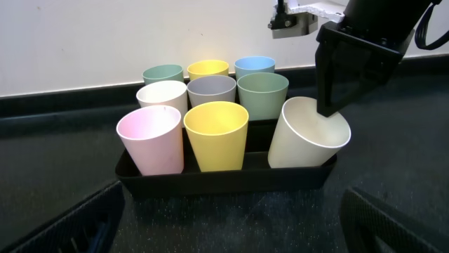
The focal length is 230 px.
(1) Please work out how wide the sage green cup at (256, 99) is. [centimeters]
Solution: roughly 6.9 cm
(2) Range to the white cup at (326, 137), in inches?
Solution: 10.4 in.
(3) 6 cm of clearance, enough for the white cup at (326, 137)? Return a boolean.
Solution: false
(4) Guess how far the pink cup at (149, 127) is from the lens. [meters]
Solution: I'd say 0.312 m.
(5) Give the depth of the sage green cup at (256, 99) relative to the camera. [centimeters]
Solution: 32.6 cm from the camera.
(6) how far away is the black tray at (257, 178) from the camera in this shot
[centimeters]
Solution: Its depth is about 26.4 cm.
